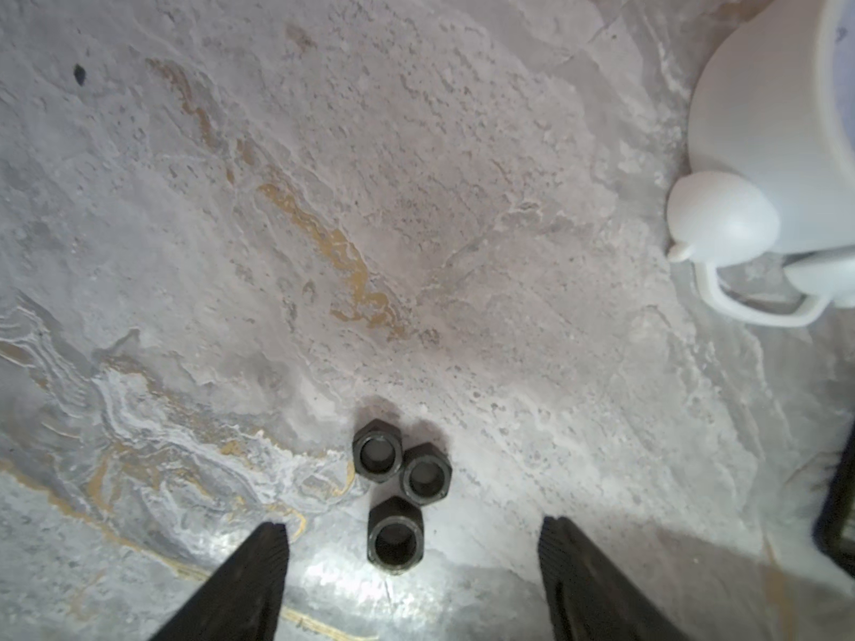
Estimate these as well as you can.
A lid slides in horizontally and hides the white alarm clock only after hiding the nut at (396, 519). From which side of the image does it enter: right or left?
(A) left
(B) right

A

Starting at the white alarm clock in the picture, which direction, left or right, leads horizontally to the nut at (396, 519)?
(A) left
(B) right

A

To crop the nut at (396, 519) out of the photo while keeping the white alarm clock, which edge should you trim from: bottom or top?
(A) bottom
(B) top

A

